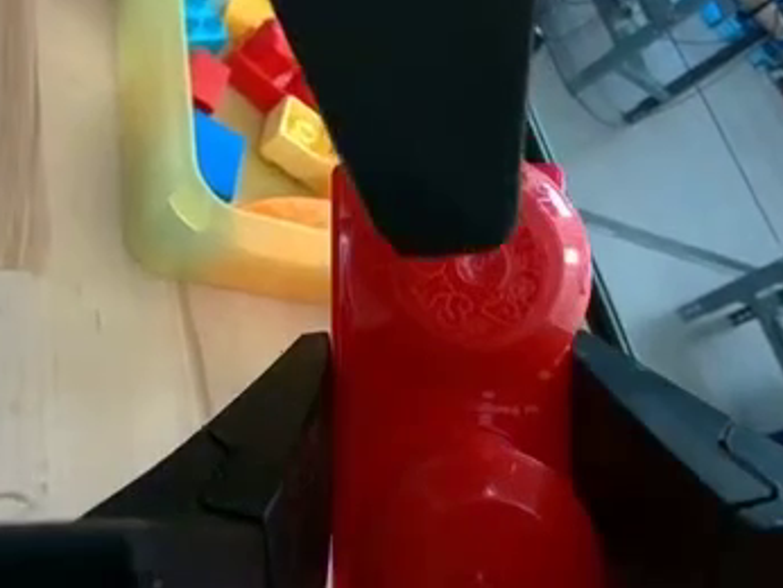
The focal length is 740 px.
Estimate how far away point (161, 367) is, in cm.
29.5
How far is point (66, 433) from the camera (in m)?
0.26
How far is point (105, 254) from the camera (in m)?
0.30
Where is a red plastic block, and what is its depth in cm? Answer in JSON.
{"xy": [469, 561], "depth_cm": 7.3}
